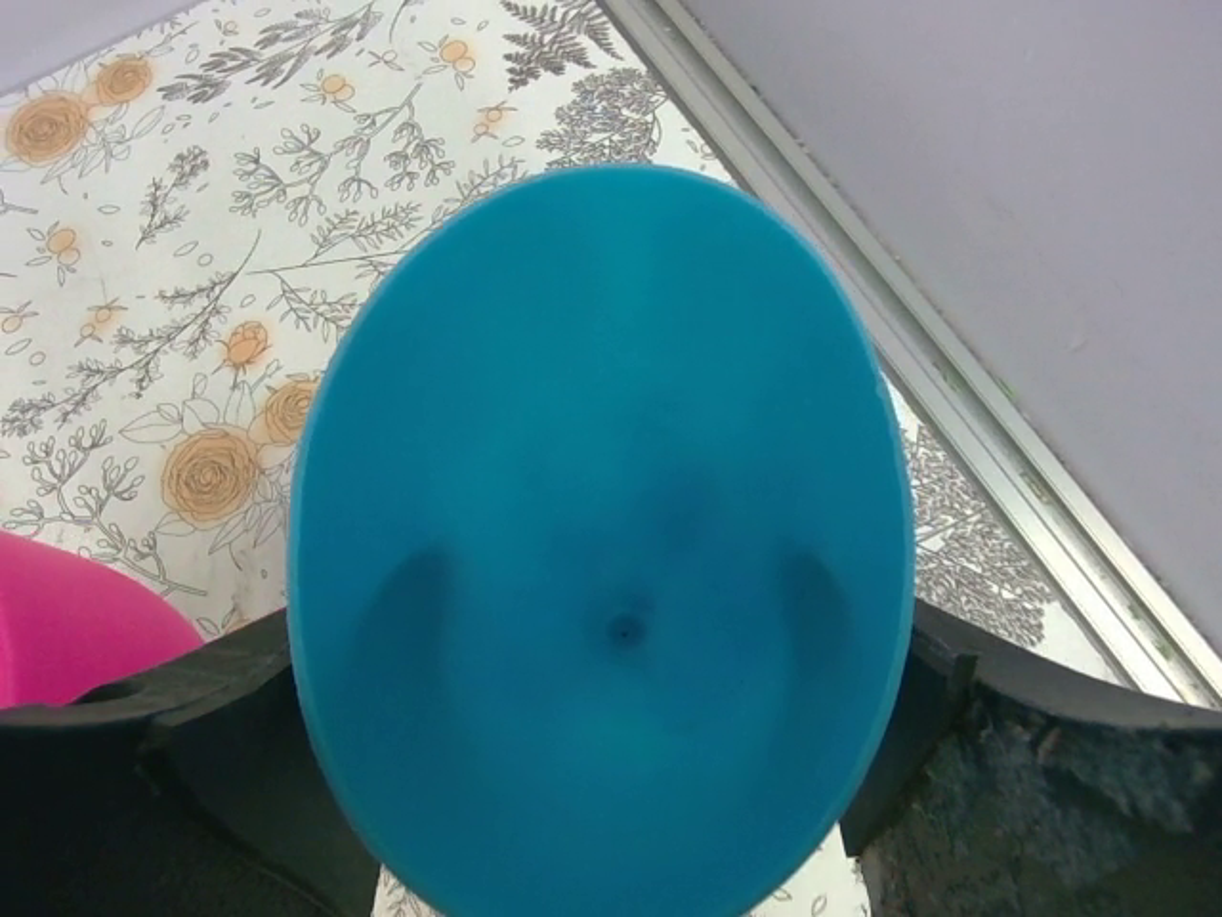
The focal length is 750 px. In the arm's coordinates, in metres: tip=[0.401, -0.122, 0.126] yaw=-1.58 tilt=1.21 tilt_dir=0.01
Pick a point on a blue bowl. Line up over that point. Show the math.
Blue bowl: pixel (600, 543)
Spot straight below the gripper: (614, 560)
Gap right in the picture ~ 0.000 m
Gap up in the picture ~ -0.004 m
Picture right, in the arm's axes = (cos(yaw), sin(yaw)) = (cos(-1.58), sin(-1.58)) = (-0.009, -1.000)
Picture up, in the arm's axes = (-sin(yaw), cos(yaw)) = (1.000, -0.009)
Move = gap right * picture right + gap up * picture up = 0.000 * (-0.009, -1.000) + (-0.004) * (1.000, -0.009) = (-0.004, 0.000) m
New position = tip + move = (0.401, -0.122) + (-0.004, 0.000) = (0.397, -0.122) m
Length of the move = sqrt((-0.004)**2 + 0.000**2) = 0.004 m
Lined up to begin with (within 0.02 m)? 0.004 < 0.02, so yes
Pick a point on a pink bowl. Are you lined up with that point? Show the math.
Pink bowl: pixel (83, 625)
Spot straight below the gripper: (614, 560)
Gap right in the picture ~ -0.084 m
Gap up in the picture ~ -0.017 m
Picture right, in the arm's axes = (cos(yaw), sin(yaw)) = (cos(-1.58), sin(-1.58)) = (-0.009, -1.000)
Picture up, in the arm's axes = (-sin(yaw), cos(yaw)) = (1.000, -0.009)
Move = gap right * picture right + gap up * picture up = -0.084 * (-0.009, -1.000) + (-0.017) * (1.000, -0.009) = (-0.016, 0.084) m
New position = tip + move = (0.401, -0.122) + (-0.016, 0.084) = (0.385, -0.038) m
Length of the move = sqrt((-0.016)**2 + 0.084**2) = 0.086 m
Lined up (within 0.02 m)? 0.086 >= 0.02, so no
